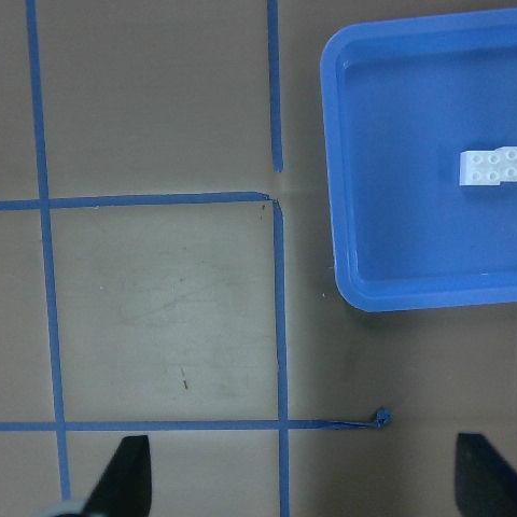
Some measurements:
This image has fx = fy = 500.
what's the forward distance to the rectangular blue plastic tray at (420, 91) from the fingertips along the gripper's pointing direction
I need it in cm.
approx. 35 centimeters
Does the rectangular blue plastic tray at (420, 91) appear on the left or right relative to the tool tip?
right
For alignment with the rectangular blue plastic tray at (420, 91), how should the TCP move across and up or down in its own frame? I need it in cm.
13 centimeters right / 18 centimeters up
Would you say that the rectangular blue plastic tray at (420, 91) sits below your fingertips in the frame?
no
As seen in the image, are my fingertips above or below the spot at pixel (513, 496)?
above
